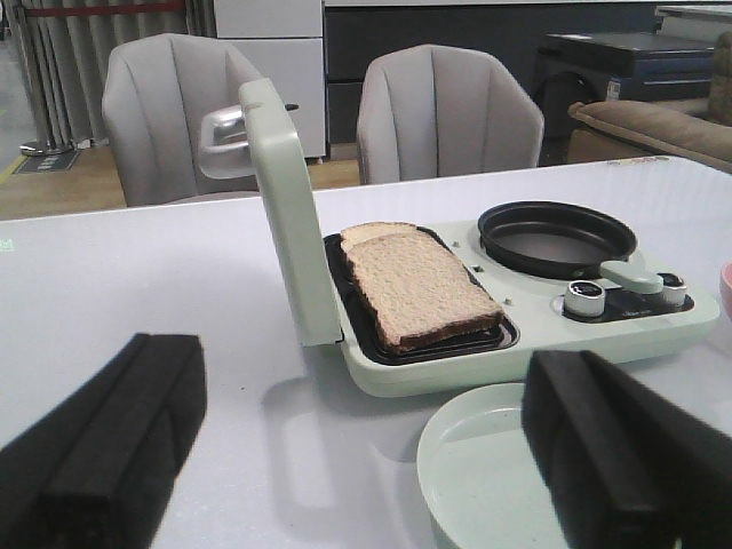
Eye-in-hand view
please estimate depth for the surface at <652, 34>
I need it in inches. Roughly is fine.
98 in
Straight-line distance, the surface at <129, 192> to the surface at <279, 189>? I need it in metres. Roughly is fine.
1.39 m
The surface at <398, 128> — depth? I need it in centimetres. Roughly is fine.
142 cm
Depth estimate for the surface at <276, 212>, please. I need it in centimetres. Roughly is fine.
34 cm
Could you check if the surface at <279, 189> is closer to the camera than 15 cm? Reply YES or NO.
NO
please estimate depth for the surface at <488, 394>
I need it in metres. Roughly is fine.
0.46 m
